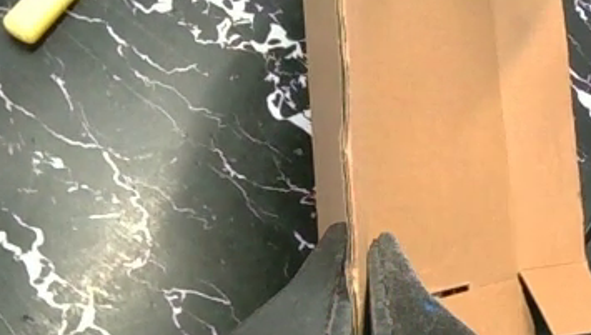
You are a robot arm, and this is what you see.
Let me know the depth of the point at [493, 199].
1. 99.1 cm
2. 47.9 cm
2
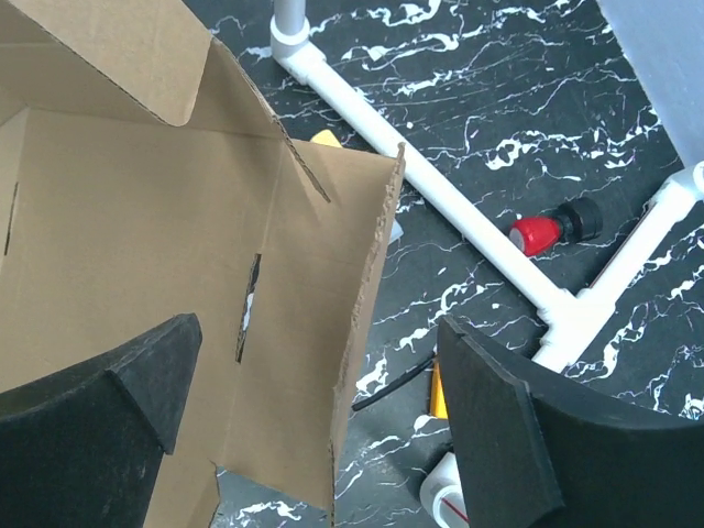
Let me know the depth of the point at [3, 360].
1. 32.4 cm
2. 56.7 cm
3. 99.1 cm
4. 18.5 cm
1
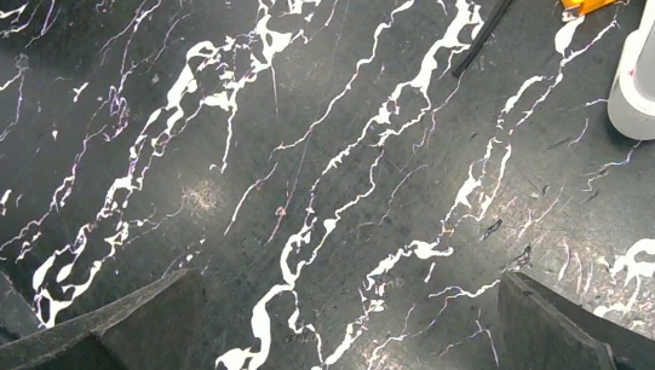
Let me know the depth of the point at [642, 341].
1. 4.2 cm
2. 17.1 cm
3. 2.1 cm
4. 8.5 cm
4
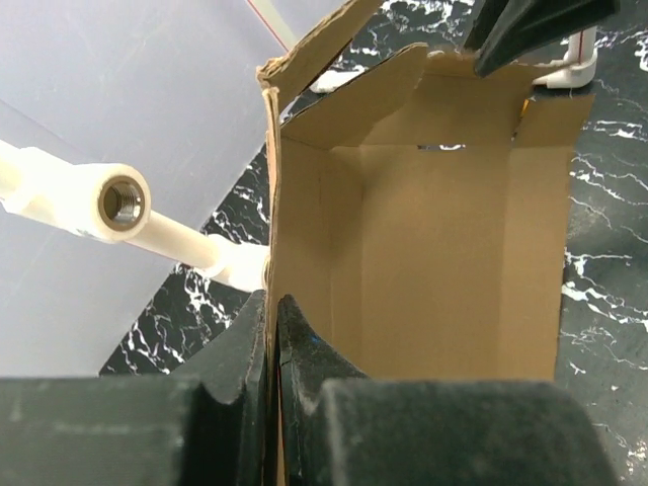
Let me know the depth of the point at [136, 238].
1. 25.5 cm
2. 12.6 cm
1
